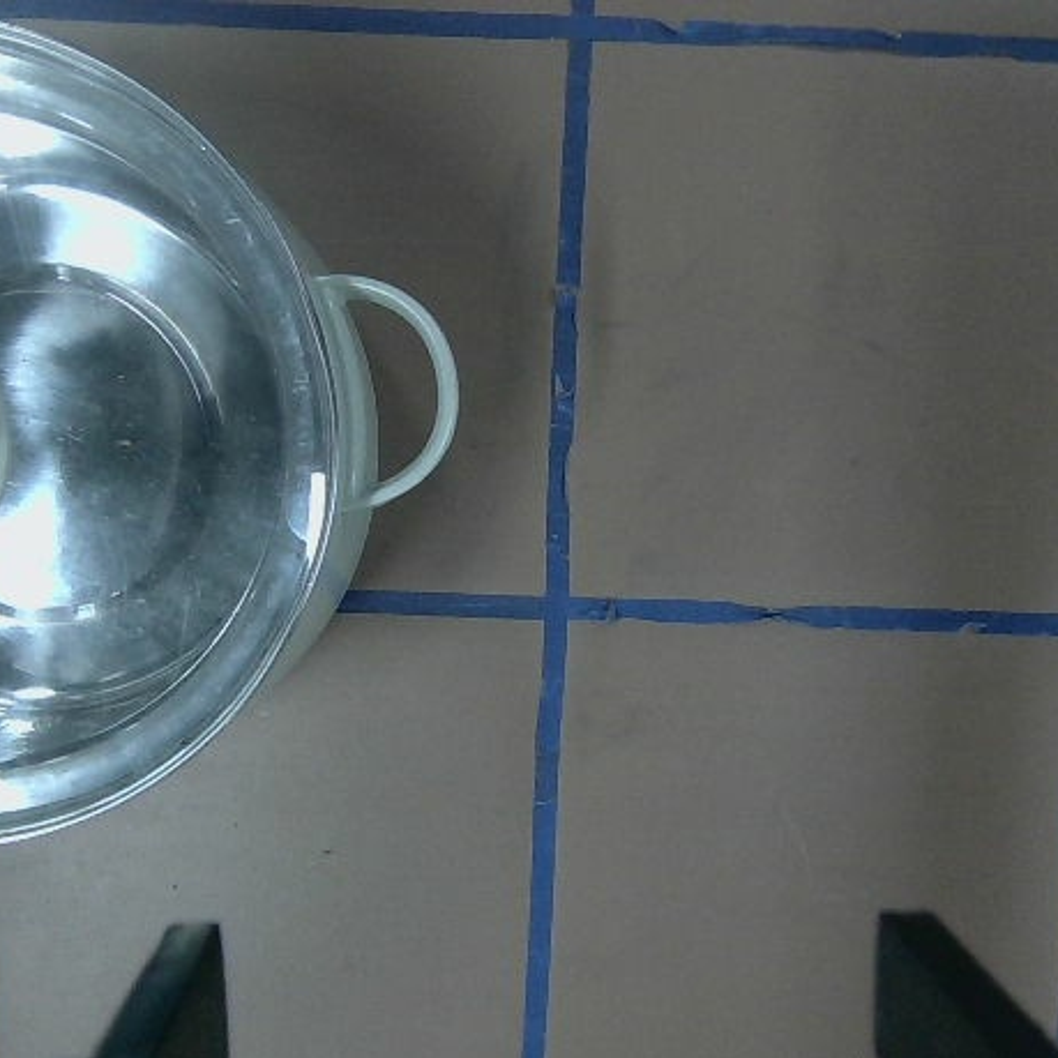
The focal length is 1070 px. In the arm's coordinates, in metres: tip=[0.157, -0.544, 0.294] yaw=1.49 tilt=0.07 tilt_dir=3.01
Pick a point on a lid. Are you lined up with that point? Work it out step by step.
Lid: at (26, 374)
Spot straight below the gripper: (493, 677)
Gap right in the picture: about -0.174 m
Gap up in the picture: about 0.123 m
Picture right, in the arm's axes = (cos(yaw), sin(yaw)) = (cos(1.49), sin(1.49)) = (0.081, 0.997)
Picture up, in the arm's axes = (-sin(yaw), cos(yaw)) = (-0.997, 0.081)
Move = gap right * picture right + gap up * picture up = -0.174 * (0.081, 0.997) + 0.123 * (-0.997, 0.081) = (-0.137, -0.164) m
New position = tip + move = (0.157, -0.544) + (-0.137, -0.164) = (0.020, -0.708) m
Length of the move = sqrt((-0.137)^2 + (-0.164)^2) = 0.214 m
Lined up (within 0.02 m)? 0.214 >= 0.02, so no
